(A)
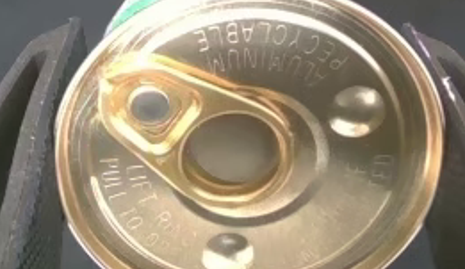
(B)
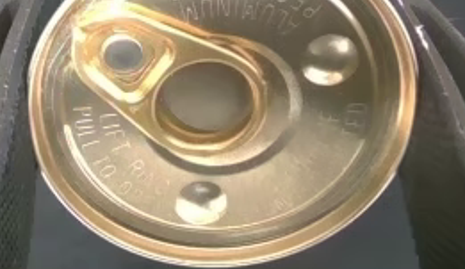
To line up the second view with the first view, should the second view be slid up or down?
down
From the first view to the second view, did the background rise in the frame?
yes
